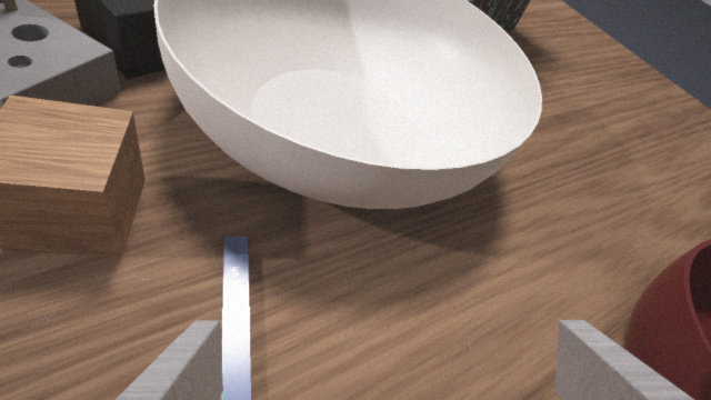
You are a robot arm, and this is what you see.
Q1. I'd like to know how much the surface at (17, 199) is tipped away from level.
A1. About 90 degrees.

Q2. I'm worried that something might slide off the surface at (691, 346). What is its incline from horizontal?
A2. About 89 degrees.

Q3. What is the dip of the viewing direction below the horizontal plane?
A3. About 48 degrees.

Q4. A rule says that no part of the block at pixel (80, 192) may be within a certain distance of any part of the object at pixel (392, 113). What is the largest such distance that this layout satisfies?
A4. About 2.4 centimetres.

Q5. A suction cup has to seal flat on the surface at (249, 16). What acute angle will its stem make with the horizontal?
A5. About 41 degrees.

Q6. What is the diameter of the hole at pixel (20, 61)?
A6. About 1.2 centimetres.

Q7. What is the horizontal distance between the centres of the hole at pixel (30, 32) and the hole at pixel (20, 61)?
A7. About 3.0 centimetres.

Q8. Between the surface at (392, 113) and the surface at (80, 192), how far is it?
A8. About 23.7 centimetres.

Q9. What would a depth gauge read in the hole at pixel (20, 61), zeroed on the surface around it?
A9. About 0.6 centimetres.

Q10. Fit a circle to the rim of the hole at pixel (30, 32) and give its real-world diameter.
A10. About 1.9 centimetres.

